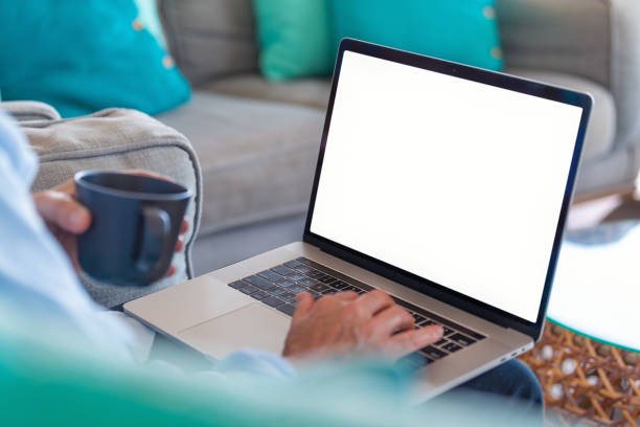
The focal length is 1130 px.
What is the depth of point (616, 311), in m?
1.177
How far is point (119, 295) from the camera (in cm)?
109.4
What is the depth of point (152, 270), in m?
0.841
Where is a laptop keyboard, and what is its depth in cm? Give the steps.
Pixel: (332, 283)
Edges: (231, 283), (472, 343)
Apparent size = sqrt((472 - 231)^2 + (343 - 283)^2) = 248 px
Real size: about 22.8 cm
Distance from the camera = focal length * real size / apparent size = 1130 * 22.8 / 248 = 103.9 cm
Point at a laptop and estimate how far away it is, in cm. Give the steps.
Pixel: (413, 218)
Edges: (184, 343), (589, 111)
Apparent size = sqrt((589 - 184)^2 + (343 - 111)^2) = 467 px
Real size: about 41.3 cm
Distance from the camera = focal length * real size / apparent size = 1130 * 41.3 / 467 = 99.9 cm
